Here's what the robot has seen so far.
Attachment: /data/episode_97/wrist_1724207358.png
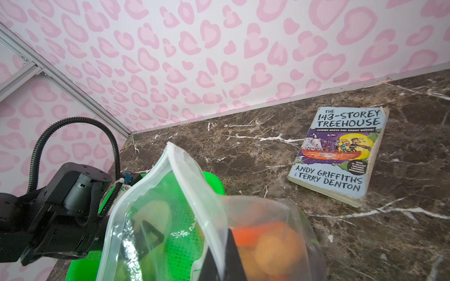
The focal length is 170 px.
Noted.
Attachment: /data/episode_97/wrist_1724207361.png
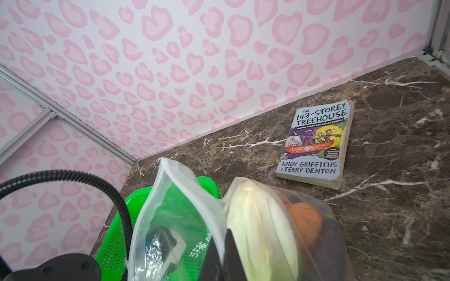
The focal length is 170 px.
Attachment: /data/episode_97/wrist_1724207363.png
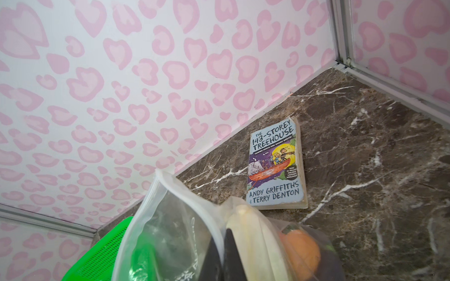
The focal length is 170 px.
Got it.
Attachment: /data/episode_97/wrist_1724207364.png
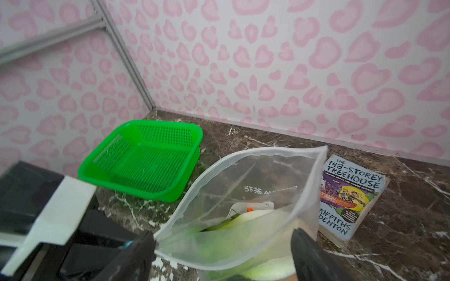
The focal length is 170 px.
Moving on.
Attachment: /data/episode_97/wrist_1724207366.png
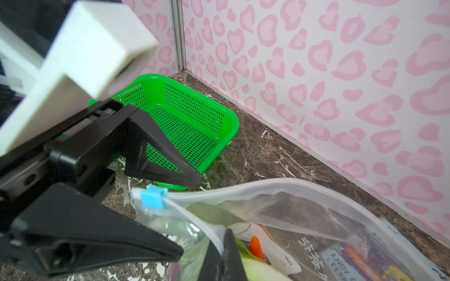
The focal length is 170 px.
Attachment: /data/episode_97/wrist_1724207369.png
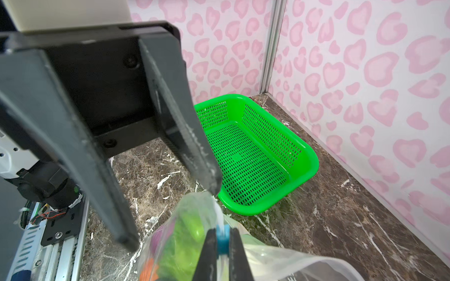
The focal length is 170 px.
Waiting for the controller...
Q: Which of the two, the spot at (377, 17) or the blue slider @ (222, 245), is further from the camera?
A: spot at (377, 17)
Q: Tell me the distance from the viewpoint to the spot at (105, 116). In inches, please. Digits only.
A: 4.0
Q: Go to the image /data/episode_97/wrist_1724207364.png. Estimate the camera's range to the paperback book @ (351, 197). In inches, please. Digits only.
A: 15.6
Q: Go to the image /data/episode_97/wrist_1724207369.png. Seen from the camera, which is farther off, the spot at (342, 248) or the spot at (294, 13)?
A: spot at (294, 13)
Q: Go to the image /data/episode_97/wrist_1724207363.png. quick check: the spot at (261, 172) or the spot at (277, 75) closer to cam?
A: spot at (261, 172)
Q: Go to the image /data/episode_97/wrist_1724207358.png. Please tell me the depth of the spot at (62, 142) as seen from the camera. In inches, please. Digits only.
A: 25.7
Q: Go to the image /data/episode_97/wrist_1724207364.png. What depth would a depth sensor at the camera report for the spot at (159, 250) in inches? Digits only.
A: 6.9
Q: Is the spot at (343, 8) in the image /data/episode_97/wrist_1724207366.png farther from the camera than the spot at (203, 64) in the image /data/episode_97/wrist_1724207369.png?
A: no
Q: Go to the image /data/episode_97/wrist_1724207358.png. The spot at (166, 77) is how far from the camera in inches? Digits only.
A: 22.8
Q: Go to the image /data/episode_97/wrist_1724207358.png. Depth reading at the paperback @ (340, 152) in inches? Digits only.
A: 13.5
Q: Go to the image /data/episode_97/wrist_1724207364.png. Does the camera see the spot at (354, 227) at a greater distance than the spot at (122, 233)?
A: yes
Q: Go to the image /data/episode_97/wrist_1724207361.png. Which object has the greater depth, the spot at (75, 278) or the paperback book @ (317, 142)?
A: paperback book @ (317, 142)
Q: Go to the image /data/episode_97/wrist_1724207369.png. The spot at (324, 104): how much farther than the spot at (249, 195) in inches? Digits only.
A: 5.2
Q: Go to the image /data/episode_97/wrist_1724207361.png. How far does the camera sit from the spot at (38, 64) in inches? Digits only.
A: 22.9
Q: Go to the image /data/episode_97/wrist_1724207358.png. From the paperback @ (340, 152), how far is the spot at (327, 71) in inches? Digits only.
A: 9.4
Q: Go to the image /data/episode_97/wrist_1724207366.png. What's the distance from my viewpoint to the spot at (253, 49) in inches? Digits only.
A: 21.3
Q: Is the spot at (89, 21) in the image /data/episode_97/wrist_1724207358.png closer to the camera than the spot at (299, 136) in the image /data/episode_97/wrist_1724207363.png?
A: no
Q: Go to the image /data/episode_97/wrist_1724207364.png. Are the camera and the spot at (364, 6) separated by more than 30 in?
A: no
